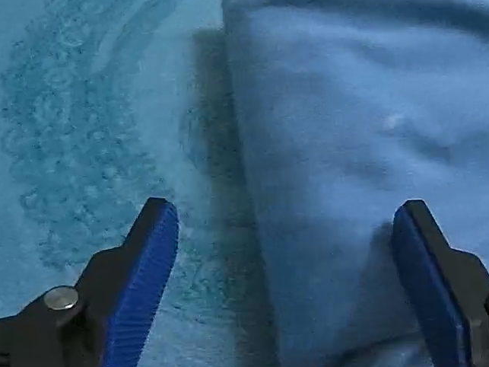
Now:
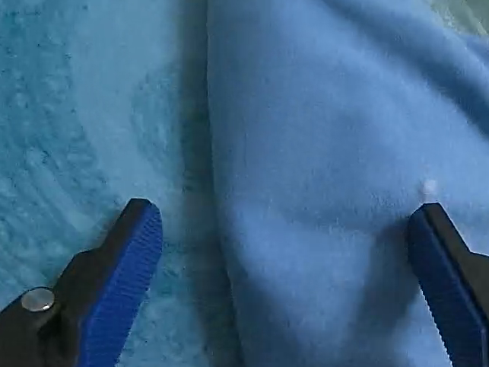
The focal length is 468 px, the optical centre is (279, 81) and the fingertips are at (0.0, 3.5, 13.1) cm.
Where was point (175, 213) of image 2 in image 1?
[217, 199]
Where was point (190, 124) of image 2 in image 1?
[226, 138]
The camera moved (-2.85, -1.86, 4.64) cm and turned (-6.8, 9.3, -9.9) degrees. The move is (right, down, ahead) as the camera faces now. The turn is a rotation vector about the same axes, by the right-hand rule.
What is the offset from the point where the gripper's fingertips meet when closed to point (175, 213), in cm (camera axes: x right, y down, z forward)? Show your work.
Match in image 1: (217, 199)
Lens distortion: small
With the camera's turn undone = (217, 199) rotated by (6.8, -9.3, 9.9) degrees = (125, 126)
Shift in y = 126 - 213 = -87 px
Pixels from centre = 126 - 81 = 45 px
Depth = (focal length * move down - pixels from centre * move ahead) / shift = (468 * (-1.86) - 45 * 4.64) / (-87) = (-870.48 - 208.8) / (-87) = -1079.28 / (-87) = 12.4 cm
Right of the camera ~ -2.9 cm
Down from the camera ~ 3.7 cm
Offset = (right, down, depth) - fingertips = (-2.9, 3.7, 12.4) - (0.0, 3.5, 13.1) = (-2.9, 0.2, -0.7) cm
Between the fingers? maybe
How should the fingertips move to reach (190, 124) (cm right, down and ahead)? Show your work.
Match in image 1: (226, 138)
Lens distortion: small
With the camera's turn undone = (226, 138) rotated by (6.8, -9.3, 9.9) degrees = (143, 66)
Shift in y = 66 - 124 = -58 px
Pixels from centre = 66 - 81 = -15 px
Depth = (focal length * move down - pixels from centre * move ahead) / shift = (468 * (-1.86) - (-15) * 4.64) / (-58) = (-870.48 - (-69.6)) / (-58) = -800.88 / (-58) = 13.8 cm
Right of the camera = (x - centre x) * depth / focal length = (190 - 279) * 13.8 / 468 = -2.6 cm
Down from the camera = (y - centre y) * depth / focal length = (124 - 81) * 13.8 / 468 = 1.3 cm
Offset = (right, down, depth) - fingertips = (-2.6, 1.3, 13.8) - (0.0, 3.5, 13.1) = (-2.6, -2.2, 0.7) cm
Between the fingers? no
